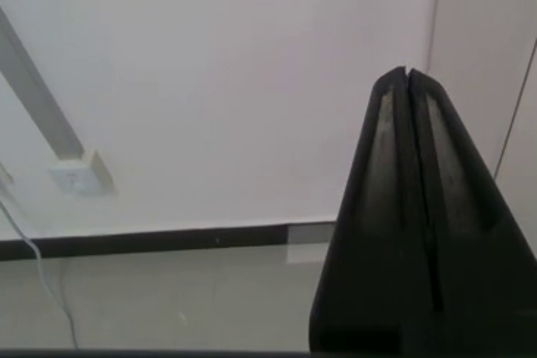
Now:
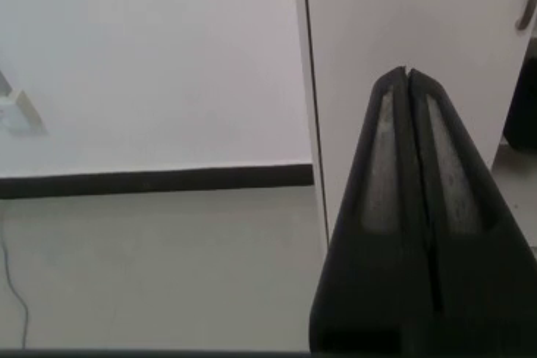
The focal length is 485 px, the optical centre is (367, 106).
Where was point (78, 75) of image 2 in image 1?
[159, 135]
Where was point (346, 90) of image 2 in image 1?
[529, 190]
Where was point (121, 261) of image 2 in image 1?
[198, 331]
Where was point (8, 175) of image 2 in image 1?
[71, 234]
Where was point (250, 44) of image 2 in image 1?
[353, 101]
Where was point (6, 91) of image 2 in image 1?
[79, 153]
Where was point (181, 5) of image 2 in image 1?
[284, 63]
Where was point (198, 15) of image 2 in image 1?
[301, 73]
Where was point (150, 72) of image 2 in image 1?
[238, 131]
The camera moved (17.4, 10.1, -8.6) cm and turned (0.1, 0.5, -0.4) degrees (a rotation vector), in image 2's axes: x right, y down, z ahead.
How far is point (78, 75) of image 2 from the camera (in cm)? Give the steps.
In image 1: (159, 135)
Lens distortion: small
With the camera's turn undone = (159, 135) rotated by (-0.1, -0.5, 0.4) degrees = (154, 134)
Disparity in x = 154 - 78 = 76 px
Pixels from centre = 154 - 367 = -213 px
Depth = (focal length * move right - pixels from centre * move ahead) / disparity = (485 * 17.4 - (-213) * (-8.6)) / 76 = (8439 - 1831.8) / 76 = 6607.2 / 76 = 86.9 cm
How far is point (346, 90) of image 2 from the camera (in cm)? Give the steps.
In image 1: (529, 190)
Lens distortion: small
With the camera's turn undone = (529, 190) rotated by (-0.1, -0.5, 0.4) degrees = (524, 192)
Disparity in x = 524 - 346 = 178 px
Pixels from centre = 524 - 367 = 157 px
Depth = (focal length * move right - pixels from centre * move ahead) / disparity = (485 * 17.4 - 157 * (-8.6)) / 178 = (8439 - (-1350.2)) / 178 = 9789.2 / 178 = 55.0 cm
